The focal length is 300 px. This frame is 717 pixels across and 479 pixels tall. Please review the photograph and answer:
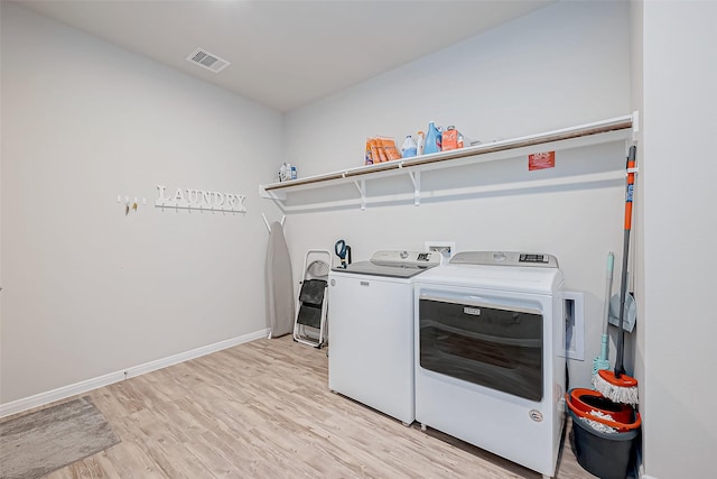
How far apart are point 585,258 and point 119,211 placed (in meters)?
3.47

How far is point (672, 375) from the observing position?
4.07ft

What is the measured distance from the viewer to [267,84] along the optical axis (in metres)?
3.11

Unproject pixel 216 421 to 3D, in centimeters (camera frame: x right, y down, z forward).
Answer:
(-90, 116, 192)

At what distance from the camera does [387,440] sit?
5.65ft

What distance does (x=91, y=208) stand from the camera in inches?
92.1

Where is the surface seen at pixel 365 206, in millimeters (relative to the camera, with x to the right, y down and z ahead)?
(73, -326, 3023)

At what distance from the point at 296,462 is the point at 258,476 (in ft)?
0.62

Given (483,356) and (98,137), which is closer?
(483,356)

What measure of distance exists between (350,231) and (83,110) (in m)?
2.37

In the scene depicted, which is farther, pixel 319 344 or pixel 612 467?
pixel 319 344

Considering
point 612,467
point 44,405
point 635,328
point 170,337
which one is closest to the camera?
point 612,467

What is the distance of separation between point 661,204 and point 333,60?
98.8 inches

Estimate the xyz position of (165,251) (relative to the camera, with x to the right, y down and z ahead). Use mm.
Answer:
(-1774, 113, 2766)

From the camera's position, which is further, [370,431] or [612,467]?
[370,431]

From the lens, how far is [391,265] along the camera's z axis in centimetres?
248

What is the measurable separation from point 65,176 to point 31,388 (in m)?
1.51

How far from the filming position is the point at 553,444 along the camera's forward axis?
1.41m

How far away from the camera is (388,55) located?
2609 mm

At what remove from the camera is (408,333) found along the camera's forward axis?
72.0 inches

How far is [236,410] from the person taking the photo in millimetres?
2039

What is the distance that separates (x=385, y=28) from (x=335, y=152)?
4.19ft

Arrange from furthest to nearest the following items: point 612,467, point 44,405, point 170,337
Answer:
point 170,337
point 44,405
point 612,467
